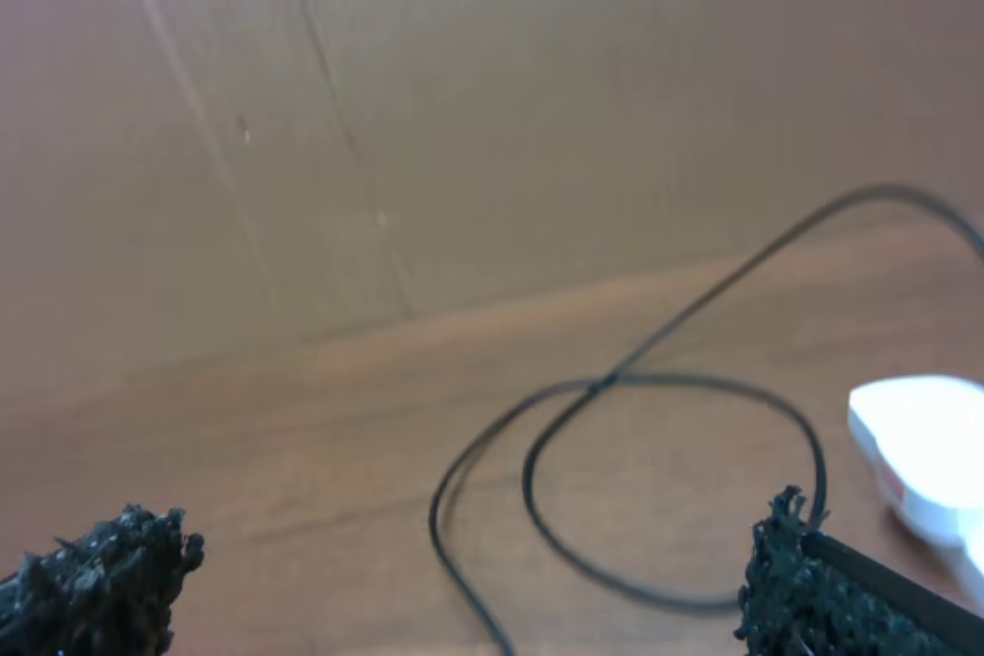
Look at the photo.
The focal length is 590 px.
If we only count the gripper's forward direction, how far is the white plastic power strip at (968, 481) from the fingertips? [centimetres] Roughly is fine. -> Estimated 11 cm.
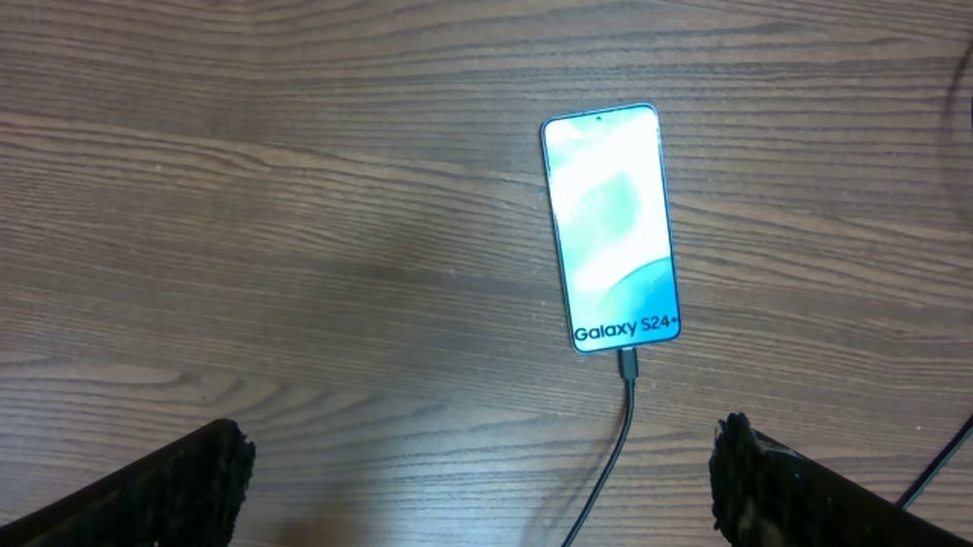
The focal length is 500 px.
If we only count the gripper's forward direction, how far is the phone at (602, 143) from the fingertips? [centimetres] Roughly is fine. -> Estimated 25 cm.
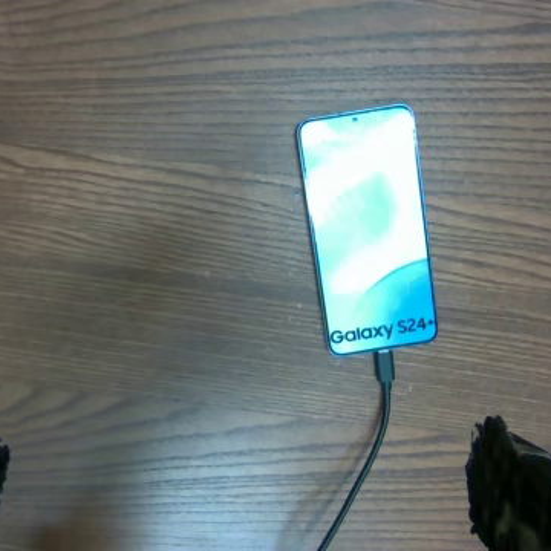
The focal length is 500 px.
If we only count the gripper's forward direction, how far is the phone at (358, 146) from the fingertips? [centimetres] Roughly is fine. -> Estimated 25 cm.
